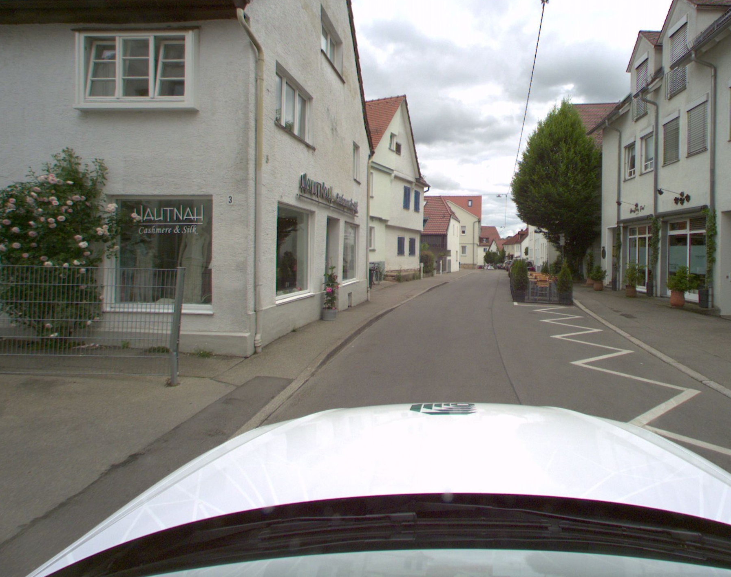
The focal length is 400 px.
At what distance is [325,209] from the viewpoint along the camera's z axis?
29.5 feet

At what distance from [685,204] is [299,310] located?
492 inches

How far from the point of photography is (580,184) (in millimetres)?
18258

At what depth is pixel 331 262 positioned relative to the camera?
10222mm

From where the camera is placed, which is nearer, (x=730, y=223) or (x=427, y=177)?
(x=730, y=223)

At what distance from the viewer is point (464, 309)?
36.9 ft

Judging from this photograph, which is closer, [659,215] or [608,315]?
[608,315]

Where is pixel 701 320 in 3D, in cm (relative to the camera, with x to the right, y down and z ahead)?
(796, 81, 821)

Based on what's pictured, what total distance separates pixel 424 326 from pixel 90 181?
6205 mm

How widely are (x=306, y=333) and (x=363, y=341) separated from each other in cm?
99

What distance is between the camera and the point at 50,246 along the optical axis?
20.4ft

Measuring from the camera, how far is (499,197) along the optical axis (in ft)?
109

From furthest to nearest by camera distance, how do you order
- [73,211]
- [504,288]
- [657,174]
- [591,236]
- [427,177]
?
[427,177], [591,236], [504,288], [657,174], [73,211]

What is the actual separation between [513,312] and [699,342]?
488 centimetres

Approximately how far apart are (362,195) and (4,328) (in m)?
8.15

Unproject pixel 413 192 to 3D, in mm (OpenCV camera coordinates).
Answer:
(3108, -5930, 24059)

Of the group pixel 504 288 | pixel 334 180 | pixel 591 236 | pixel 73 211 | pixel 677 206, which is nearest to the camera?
pixel 73 211

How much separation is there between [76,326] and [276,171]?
3.65m

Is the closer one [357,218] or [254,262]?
[254,262]

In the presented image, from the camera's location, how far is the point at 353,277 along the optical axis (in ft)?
40.6

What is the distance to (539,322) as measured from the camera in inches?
348

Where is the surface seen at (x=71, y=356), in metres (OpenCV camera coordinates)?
(-3.81, 0.85, 6.22)

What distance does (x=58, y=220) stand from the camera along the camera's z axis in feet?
22.2
